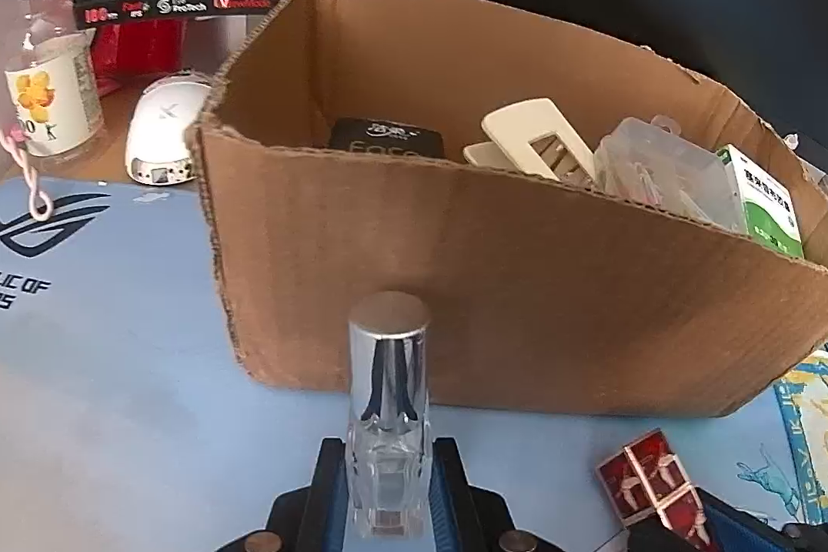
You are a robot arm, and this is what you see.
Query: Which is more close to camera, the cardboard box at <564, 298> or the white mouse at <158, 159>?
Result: the cardboard box
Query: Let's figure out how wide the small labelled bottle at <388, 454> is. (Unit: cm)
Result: 1.9 cm
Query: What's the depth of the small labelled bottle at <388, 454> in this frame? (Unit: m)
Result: 0.116 m
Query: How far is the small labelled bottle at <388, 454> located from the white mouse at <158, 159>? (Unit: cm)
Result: 21.0 cm
